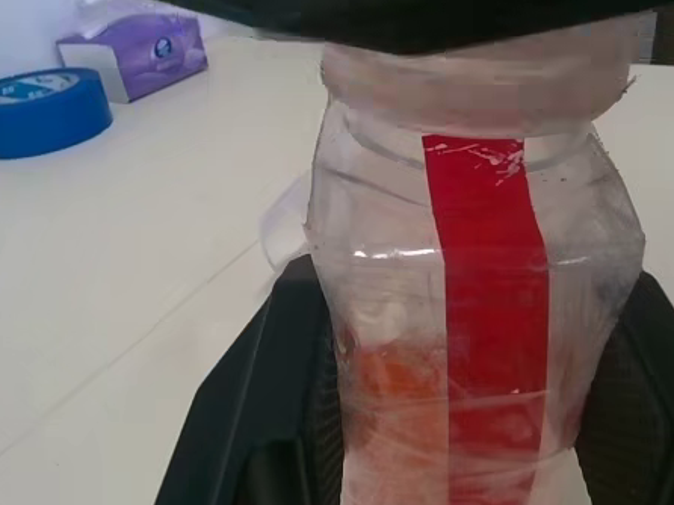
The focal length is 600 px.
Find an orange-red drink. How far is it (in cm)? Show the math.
Pixel: (398, 404)
Opposite edges: (326, 301), (631, 291)
Span in the image = √((631 - 326)² + (301 - 291)²) = 305 px
True span ≈ 3.3 cm
Distance = focal length × true span / span in the image = 600 × 3.3 / 305 = 6.5 cm
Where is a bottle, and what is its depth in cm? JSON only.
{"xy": [473, 342], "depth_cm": 6.2}
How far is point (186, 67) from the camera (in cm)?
66.6
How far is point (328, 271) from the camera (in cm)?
6.4
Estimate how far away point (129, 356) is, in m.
0.28
